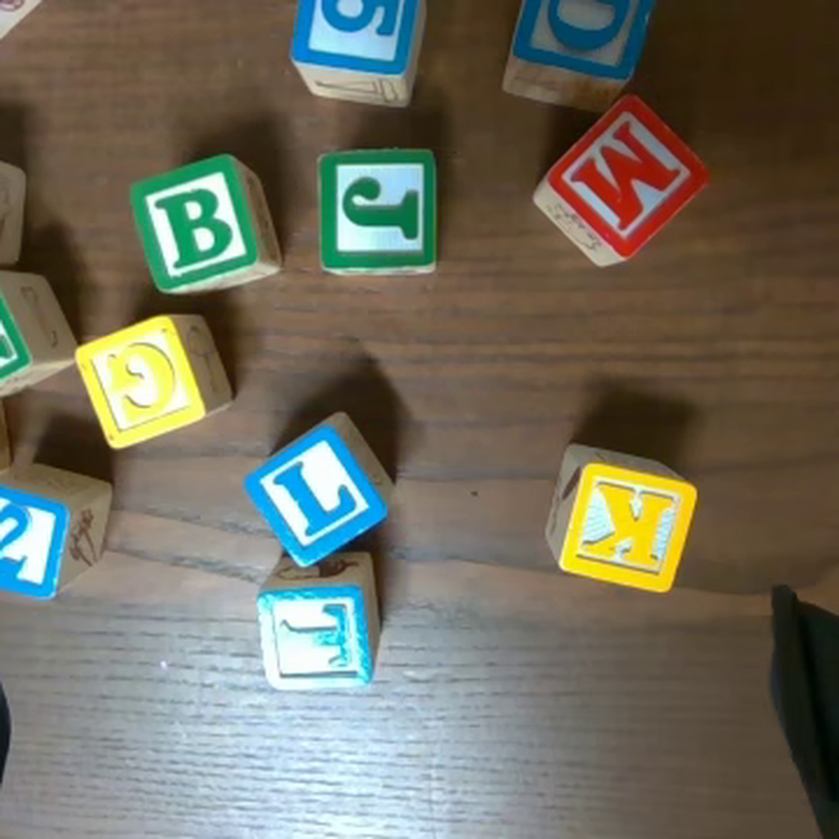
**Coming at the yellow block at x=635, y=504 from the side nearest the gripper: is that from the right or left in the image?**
left

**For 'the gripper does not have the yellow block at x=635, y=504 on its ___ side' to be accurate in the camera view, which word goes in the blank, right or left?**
left

